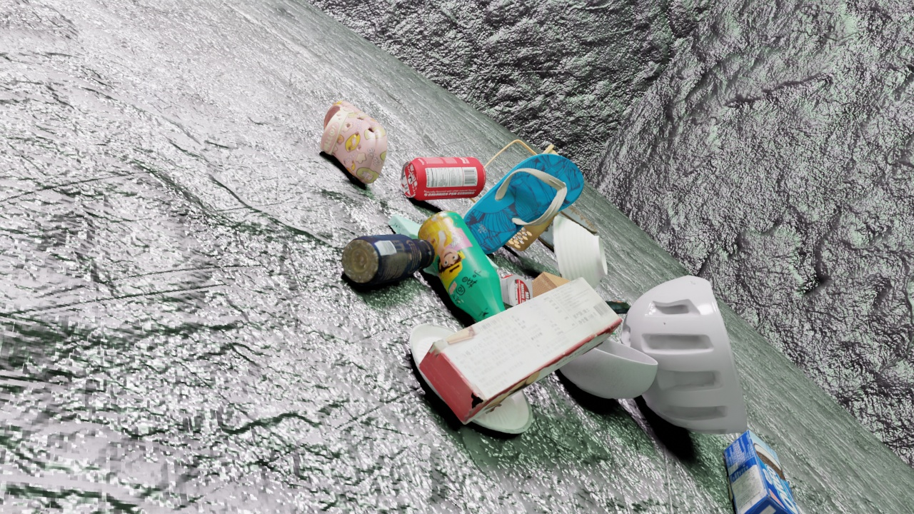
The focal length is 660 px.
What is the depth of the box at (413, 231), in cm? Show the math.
Edge pixels: (390, 216), (498, 269)
Actual span ≈ 17.8 cm
Span in pixels = √((498 - 390)² + (269 - 216)²) = 120 px
Distance = focal length · actual span / span in pixels = 660 · 17.8 / 120 = 97.9 cm
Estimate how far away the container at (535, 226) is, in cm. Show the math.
Edge pixels: (512, 141), (541, 235)
Actual span ≈ 19.0 cm
Span in pixels = √((541 - 512)² + (235 - 141)²) = 98 px
Distance = focal length · actual span / span in pixels = 660 · 19.0 / 98 = 128.0 cm
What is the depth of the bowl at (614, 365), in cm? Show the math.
Edge pixels: (578, 357), (650, 387)
Actual span ≈ 10.4 cm
Span in pixels = √((650 - 578)² + (387 - 357)²) = 78 px
Distance = focal length · actual span / span in pixels = 660 · 10.4 / 78 = 88.0 cm
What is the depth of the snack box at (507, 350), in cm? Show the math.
Edge pixels: (435, 392), (598, 294)
Actual span ≈ 20.1 cm
Span in pixels = √((598 - 435)² + (392 - 294)²) = 190 px
Distance = focal length · actual span / span in pixels = 660 · 20.1 / 190 = 69.8 cm
